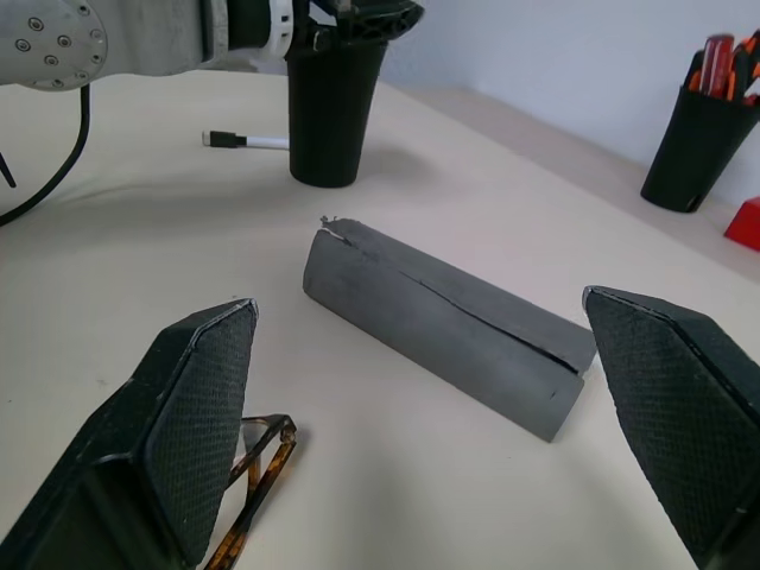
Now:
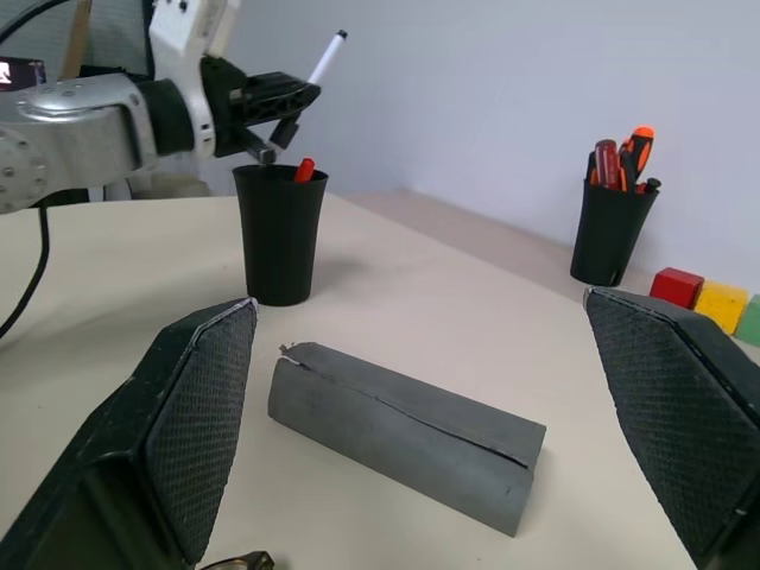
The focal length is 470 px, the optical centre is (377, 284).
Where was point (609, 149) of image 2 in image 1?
[724, 45]
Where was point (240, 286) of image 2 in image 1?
[283, 164]
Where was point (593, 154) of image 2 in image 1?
[699, 54]
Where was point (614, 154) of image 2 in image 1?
[728, 53]
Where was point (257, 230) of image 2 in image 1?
[306, 99]
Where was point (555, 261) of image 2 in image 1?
[625, 180]
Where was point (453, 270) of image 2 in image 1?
[511, 175]
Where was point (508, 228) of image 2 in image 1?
[577, 141]
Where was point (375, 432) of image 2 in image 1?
[414, 318]
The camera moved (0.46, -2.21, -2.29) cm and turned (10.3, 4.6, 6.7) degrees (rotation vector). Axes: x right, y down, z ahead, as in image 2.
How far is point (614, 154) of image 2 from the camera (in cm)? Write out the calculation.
Match in image 1: (728, 53)
Lens distortion: small
With the camera's turn undone = (728, 53) rotated by (-10.3, -4.6, -6.7) degrees = (630, 127)
Shift in y = 127 - 154 = -27 px
Pixels from centre = 127 - 284 = -157 px
Depth = (focal length * move down - pixels from centre * move ahead) / shift = (470 * (-2.21) - (-157) * (-2.29)) / (-27) = (-1038.7 - 359.53) / (-27) = -1398.23 / (-27) = 51.8 cm
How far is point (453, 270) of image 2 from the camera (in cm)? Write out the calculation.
Match in image 1: (511, 175)
Lens distortion: small
With the camera's turn undone = (511, 175) rotated by (-10.3, -4.6, -6.7) degrees = (460, 250)
Shift in y = 250 - 270 = -20 px
Pixels from centre = 250 - 284 = -34 px
Depth = (focal length * move down - pixels from centre * move ahead) / shift = (470 * (-2.21) - (-34) * (-2.29)) / (-20) = (-1038.7 - 77.86) / (-20) = -1116.56 / (-20) = 55.8 cm
